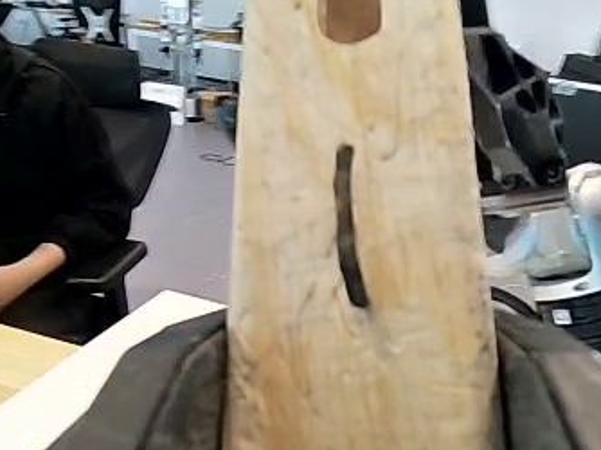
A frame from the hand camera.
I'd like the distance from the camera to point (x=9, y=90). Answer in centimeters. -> That's 100.1 cm.
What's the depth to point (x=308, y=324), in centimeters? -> About 7.9 cm from the camera.
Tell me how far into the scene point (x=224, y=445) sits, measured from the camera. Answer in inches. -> Looks like 3.0 in.
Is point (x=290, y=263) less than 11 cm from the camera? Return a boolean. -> True
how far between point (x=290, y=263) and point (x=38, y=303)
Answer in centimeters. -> ~100.2 cm
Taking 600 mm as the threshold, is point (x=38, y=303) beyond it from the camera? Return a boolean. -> True
